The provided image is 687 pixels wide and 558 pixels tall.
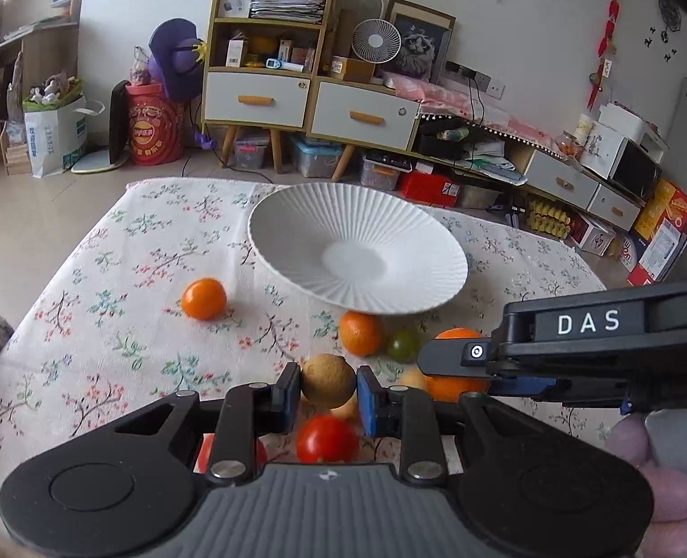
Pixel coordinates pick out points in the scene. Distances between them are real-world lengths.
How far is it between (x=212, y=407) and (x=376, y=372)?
171 millimetres

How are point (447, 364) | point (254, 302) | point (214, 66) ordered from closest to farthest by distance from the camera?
point (447, 364) < point (254, 302) < point (214, 66)

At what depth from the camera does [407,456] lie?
0.210ft

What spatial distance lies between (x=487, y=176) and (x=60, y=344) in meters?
1.413

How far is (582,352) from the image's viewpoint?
7.2cm

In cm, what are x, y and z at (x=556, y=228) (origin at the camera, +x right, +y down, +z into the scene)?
(108.7, -26.9, 144.3)

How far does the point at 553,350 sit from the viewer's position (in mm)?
80

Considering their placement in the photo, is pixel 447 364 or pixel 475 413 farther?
pixel 447 364

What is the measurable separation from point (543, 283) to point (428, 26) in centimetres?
123.2

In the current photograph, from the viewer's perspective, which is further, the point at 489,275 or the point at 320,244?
the point at 489,275

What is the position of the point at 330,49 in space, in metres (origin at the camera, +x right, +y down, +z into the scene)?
(-0.035, -0.818, 0.985)

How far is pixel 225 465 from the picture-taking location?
0.059 metres

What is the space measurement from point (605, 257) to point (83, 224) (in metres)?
2.479

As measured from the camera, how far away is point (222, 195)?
397 millimetres

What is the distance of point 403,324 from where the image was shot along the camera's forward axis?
285 millimetres

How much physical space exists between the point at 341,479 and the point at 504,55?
169.0 cm

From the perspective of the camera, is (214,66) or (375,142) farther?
(375,142)

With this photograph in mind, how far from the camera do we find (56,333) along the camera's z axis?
197 mm

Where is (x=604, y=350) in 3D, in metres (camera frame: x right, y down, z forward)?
(0.070, 0.018, 0.067)

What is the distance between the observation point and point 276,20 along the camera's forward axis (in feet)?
2.740

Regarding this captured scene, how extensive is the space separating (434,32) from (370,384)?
58.38 inches

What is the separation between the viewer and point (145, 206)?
35.3cm

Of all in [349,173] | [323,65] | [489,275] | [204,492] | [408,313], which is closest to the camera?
[204,492]
